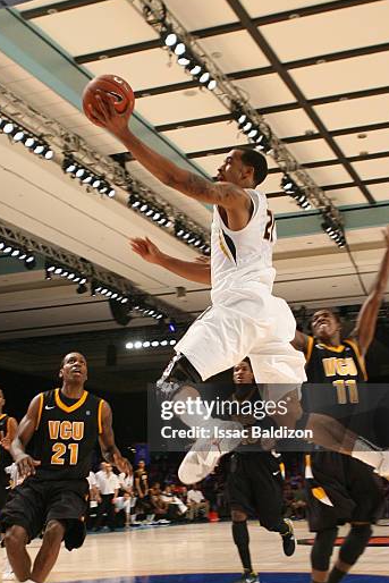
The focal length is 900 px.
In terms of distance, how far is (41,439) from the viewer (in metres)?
5.57

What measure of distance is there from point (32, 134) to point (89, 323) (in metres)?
12.8

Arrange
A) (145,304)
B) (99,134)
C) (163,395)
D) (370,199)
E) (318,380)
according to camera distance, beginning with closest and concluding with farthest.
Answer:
(163,395) → (318,380) → (99,134) → (370,199) → (145,304)

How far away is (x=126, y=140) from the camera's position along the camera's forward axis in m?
3.28

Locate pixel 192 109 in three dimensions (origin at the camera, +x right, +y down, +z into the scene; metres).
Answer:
(-0.03, -2.42, 12.01)

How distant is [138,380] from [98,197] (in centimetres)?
1738

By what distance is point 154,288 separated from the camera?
787 inches

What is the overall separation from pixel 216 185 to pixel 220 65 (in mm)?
7660

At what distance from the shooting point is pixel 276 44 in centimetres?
1037

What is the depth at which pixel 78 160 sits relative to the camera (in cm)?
1283

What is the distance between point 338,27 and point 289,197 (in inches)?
221

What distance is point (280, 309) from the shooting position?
3.88 meters

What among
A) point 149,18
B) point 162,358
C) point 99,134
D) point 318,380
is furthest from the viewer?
point 162,358

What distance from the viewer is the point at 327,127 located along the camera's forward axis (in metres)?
12.6

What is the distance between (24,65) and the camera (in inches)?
409

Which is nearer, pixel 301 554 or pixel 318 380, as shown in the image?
pixel 318 380

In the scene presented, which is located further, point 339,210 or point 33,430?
point 339,210

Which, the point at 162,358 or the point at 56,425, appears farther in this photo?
the point at 162,358

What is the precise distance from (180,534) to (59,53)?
9204 mm

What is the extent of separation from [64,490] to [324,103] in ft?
25.6

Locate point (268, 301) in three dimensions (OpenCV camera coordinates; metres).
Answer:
(0.31, 0.04, 3.83)

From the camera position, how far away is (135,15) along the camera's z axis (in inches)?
384

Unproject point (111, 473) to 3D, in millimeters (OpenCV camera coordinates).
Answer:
(-1674, 3680, 18206)
